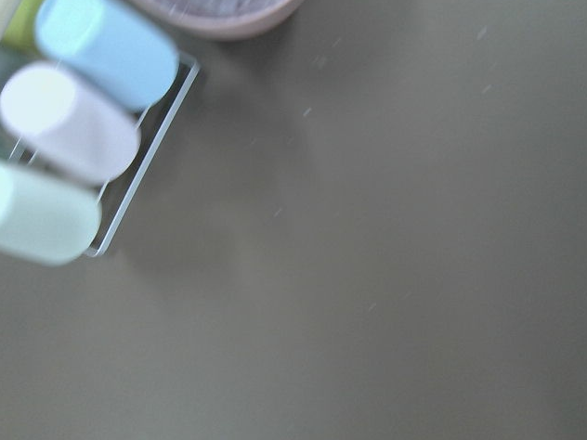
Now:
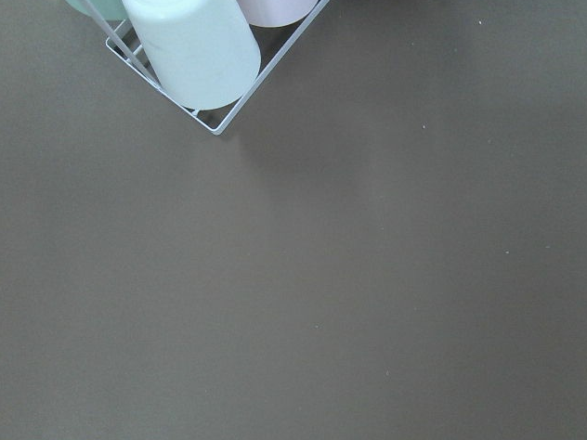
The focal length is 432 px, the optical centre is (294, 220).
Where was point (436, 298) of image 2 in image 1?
[313, 359]
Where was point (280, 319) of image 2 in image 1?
[186, 402]
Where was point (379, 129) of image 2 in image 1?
[237, 223]
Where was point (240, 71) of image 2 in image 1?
[77, 234]
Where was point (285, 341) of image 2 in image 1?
[193, 419]
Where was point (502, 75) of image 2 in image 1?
[335, 154]
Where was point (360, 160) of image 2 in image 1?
[227, 253]
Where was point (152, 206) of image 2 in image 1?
[61, 326]
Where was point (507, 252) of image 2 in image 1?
[366, 308]
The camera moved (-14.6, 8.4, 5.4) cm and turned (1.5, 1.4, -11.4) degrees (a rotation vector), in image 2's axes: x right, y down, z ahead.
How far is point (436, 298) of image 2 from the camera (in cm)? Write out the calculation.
In image 1: (313, 359)
Lens distortion: small
Corrected for the turn = (313, 359) rotated by (-1.5, -1.4, 11.4) degrees = (273, 371)
Disparity in x = 273 - 436 = -163 px
Pixels from centre = 273 - 294 = -21 px
Depth = (focal length · move right - pixels from centre · move ahead) / disparity = (432 · (-14.6) - (-21) · 5.4) / (-163) = (-6307.2 - (-113.4)) / (-163) = -6193.8 / (-163) = 38.0 cm
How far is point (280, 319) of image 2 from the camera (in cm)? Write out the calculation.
In image 1: (186, 402)
Lens distortion: small
Corrected for the turn = (186, 402) rotated by (-1.5, -1.4, 11.4) degrees = (138, 390)
Disparity in x = 138 - 280 = -142 px
Pixels from centre = 138 - 294 = -156 px
Depth = (focal length · move right - pixels from centre · move ahead) / disparity = (432 · (-14.6) - (-156) · 5.4) / (-142) = (-6307.2 - (-842.4)) / (-142) = -5464.8 / (-142) = 38.5 cm
